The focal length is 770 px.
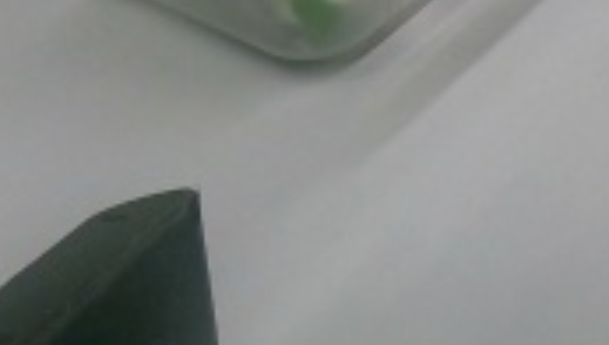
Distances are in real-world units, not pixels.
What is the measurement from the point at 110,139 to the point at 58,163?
0.016 metres

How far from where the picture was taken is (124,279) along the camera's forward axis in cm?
8.4

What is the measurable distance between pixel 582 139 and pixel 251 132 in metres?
0.093

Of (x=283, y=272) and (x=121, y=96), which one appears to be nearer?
(x=283, y=272)

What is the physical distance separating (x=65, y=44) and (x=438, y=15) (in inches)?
5.05

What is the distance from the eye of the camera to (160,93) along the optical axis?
253 millimetres

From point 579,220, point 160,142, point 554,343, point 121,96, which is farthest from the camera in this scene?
point 121,96

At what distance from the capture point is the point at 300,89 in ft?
0.774

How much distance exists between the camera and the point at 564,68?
21.2cm

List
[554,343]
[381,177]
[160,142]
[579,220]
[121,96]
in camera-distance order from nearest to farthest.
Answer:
1. [554,343]
2. [579,220]
3. [381,177]
4. [160,142]
5. [121,96]

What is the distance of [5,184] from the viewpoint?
0.791 ft

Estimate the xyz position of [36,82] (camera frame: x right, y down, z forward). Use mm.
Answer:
(-83, -28, 274)

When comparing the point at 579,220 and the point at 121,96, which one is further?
the point at 121,96

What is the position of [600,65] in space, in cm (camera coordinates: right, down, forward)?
(8.4, -3.1, 20.9)

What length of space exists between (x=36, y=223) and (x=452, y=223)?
113 millimetres

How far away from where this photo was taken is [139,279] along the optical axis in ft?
0.285

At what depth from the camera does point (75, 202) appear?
0.744 feet

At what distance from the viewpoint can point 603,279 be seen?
0.160m

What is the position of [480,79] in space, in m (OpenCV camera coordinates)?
(0.051, -0.027, 0.218)

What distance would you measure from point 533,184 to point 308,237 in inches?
2.27

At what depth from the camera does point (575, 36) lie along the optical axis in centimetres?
22.1
